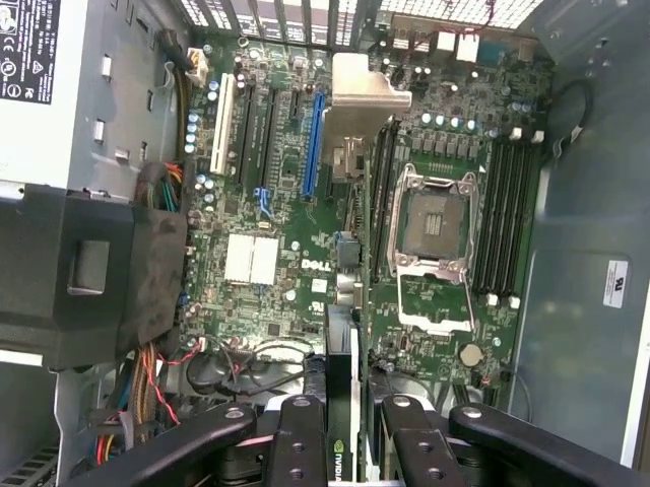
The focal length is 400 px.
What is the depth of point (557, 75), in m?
0.349
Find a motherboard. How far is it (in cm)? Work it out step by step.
Pixel: (445, 197)
Edge pixels: (197, 174), (531, 219)
Size in pixels = sqrt((531 - 197)^2 + (219 - 174)^2) = 337 px
Real size: about 30.3 cm
Distance from the camera = focal length * real size / size in pixels = 400 * 30.3 / 337 = 36.0 cm
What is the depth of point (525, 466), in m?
0.084
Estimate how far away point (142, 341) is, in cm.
28.3
